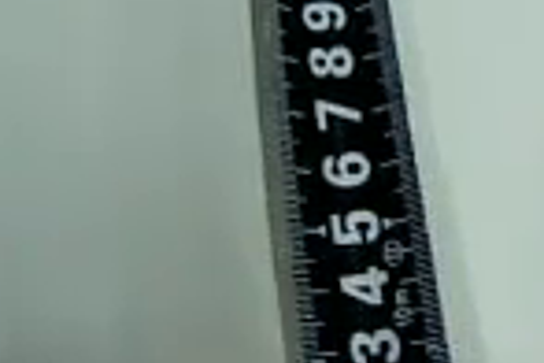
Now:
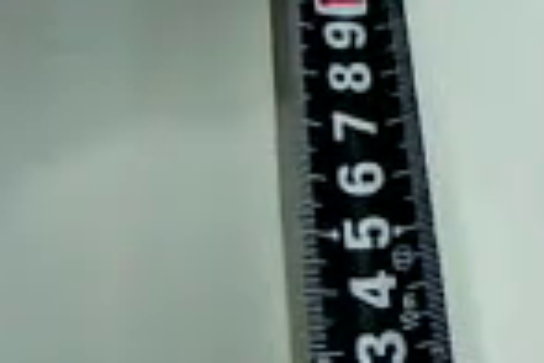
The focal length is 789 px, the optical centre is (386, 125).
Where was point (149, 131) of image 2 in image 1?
out of view
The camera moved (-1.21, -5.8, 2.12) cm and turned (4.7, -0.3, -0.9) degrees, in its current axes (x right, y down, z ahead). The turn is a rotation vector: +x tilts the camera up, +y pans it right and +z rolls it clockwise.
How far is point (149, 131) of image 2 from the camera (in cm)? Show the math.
Match in image 1: out of view, so can't triangulate
Depth ≈ 15.5 cm
